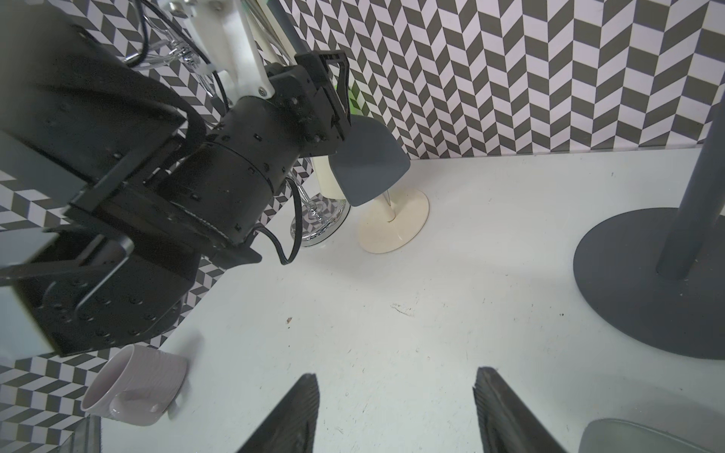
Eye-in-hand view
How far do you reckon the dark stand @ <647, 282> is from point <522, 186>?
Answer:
17.2 centimeters or so.
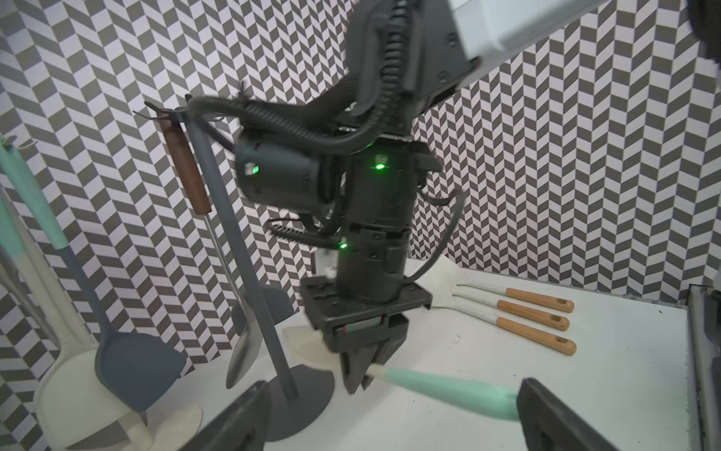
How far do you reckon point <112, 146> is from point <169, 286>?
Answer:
26.4 centimeters or so.
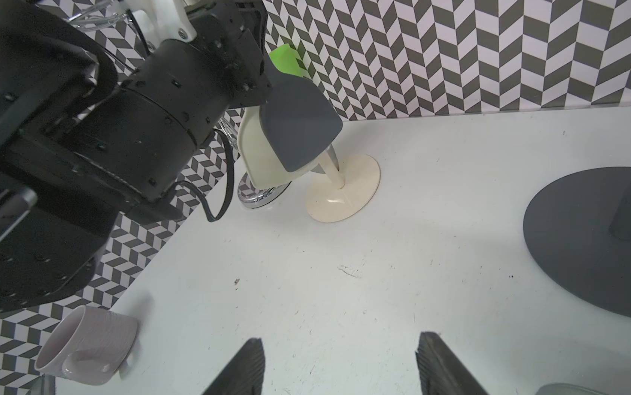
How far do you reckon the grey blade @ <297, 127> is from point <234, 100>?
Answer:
11.6 centimeters or so.
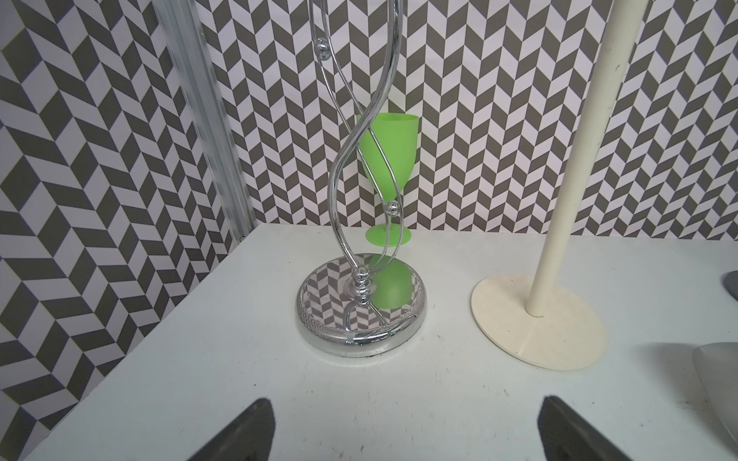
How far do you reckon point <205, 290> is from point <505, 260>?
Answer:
42.8 centimeters or so.
